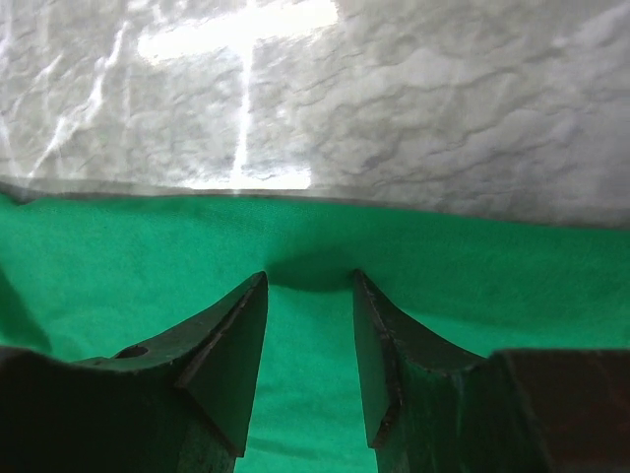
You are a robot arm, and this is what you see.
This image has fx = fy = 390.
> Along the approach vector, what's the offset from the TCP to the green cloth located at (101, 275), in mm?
20 millimetres.
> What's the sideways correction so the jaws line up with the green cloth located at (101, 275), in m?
Left: 0.100 metres.
